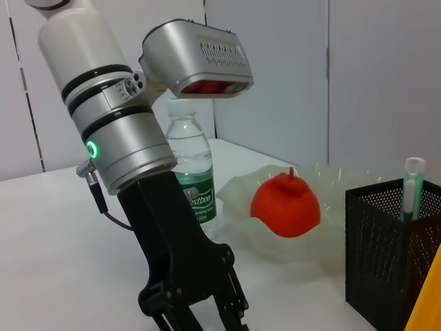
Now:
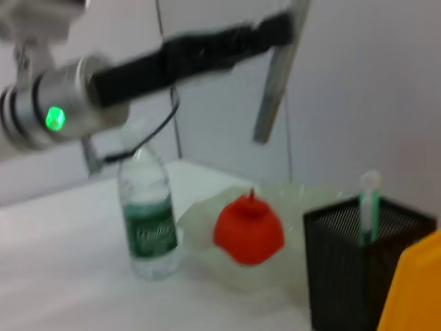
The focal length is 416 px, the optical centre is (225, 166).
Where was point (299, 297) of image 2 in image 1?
[333, 272]
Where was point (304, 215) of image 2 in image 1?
[347, 192]
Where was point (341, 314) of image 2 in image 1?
[376, 288]
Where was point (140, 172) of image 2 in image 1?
[186, 142]
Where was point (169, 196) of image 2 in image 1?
[211, 168]
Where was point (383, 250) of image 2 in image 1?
[425, 228]
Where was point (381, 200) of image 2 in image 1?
[424, 183]
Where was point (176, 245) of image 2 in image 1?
[215, 214]
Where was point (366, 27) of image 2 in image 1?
[420, 10]
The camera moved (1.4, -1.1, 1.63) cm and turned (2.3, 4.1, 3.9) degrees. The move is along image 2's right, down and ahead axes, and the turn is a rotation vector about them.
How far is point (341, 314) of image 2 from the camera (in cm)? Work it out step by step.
Match in image 1: (376, 288)
Lens distortion: small
With the camera's turn undone = (376, 288) rotated by (-2.3, -4.1, -3.9) degrees = (353, 294)
Parallax in y = 294 − 314 = -20 px
Pixels from centre = 294 − 166 = 128 px
Depth = (focal length × move down − pixels from centre × move ahead) / parallax = (416 × (-1.1) − 128 × 1.63) / (-20) = (-457.6 − 208.64) / (-20) = -666.24 / (-20) = 33.3 cm
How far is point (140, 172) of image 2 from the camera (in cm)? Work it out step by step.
Match in image 1: (186, 142)
Lens distortion: small
With the camera's turn undone = (186, 142) rotated by (-2.3, -4.1, -3.9) degrees = (155, 162)
Parallax in x = 155 − 140 = 15 px
Pixels from centre = 155 − 225 = -70 px
Depth = (focal length × move right − pixels from centre × move ahead) / parallax = (416 × 1.4 − (-70) × 1.63) / 15 = (582.4 − (-114.1)) / 15 = 696.5 / 15 = 46.4 cm
